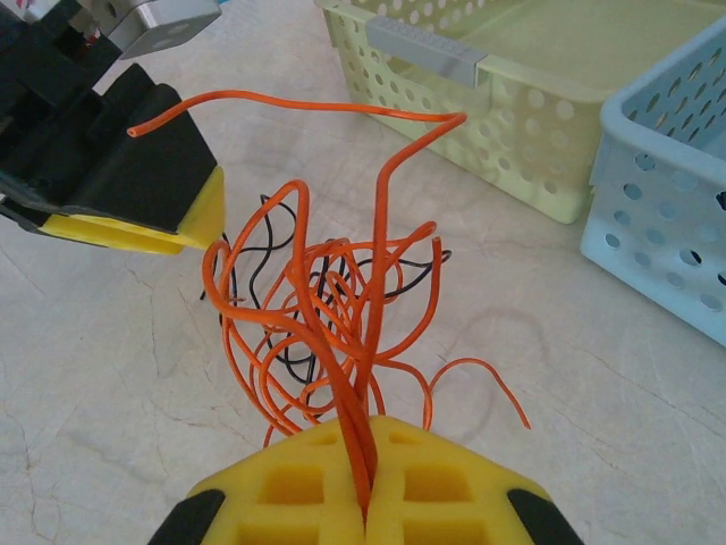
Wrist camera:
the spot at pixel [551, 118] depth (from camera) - 19 cm
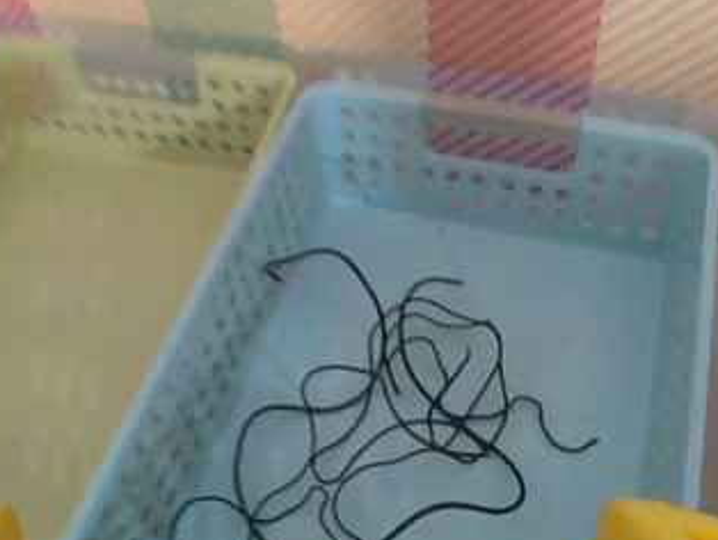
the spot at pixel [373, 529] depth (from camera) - 40 cm
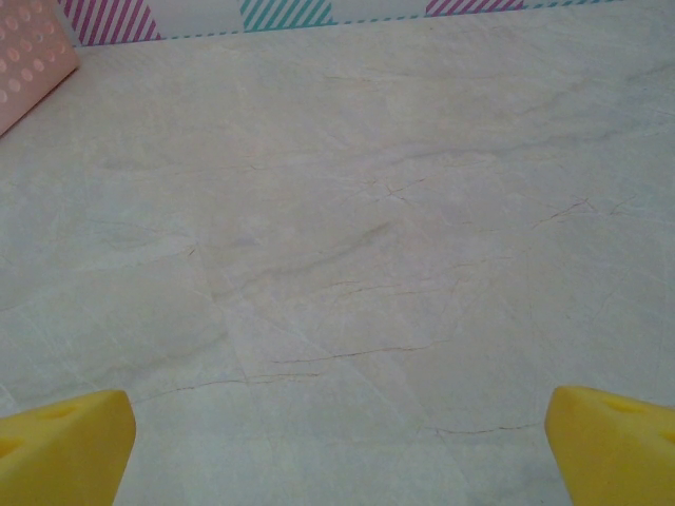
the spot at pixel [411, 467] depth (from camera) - 14 cm
